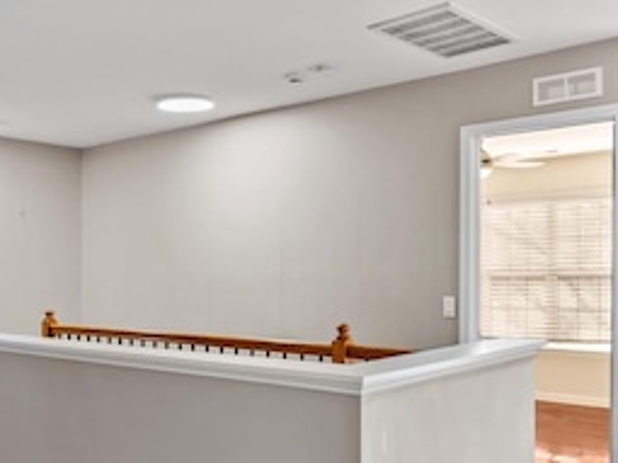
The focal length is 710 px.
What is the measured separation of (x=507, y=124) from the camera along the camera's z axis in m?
3.97

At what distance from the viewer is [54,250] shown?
6.13 meters

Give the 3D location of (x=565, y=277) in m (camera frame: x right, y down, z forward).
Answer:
(2.59, 0.49, 7.26)

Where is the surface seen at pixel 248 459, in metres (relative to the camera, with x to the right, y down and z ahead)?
(-0.17, 0.65, 1.95)

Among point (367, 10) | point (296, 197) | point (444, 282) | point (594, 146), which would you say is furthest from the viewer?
point (594, 146)

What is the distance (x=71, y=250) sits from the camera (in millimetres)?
6271

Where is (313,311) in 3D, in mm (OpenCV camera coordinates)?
(26, 562, 4819)

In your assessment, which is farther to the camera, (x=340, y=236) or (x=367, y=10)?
(x=340, y=236)

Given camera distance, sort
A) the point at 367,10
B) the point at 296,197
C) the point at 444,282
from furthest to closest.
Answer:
the point at 296,197 → the point at 444,282 → the point at 367,10

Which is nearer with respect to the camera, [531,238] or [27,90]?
[27,90]

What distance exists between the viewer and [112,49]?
3763 mm

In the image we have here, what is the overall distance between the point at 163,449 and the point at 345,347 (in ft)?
3.04

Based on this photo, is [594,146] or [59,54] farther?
[594,146]

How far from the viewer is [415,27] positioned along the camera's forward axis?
11.4ft

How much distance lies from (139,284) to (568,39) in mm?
3801

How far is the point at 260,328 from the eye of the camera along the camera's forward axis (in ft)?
16.8

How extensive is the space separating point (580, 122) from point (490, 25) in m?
0.76

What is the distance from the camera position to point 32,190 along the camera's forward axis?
6020 mm

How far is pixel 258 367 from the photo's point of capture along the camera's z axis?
193 cm

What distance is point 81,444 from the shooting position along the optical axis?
243cm

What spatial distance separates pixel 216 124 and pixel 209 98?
27.2 inches

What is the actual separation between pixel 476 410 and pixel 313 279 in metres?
2.64

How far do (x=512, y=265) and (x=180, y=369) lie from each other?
604 cm
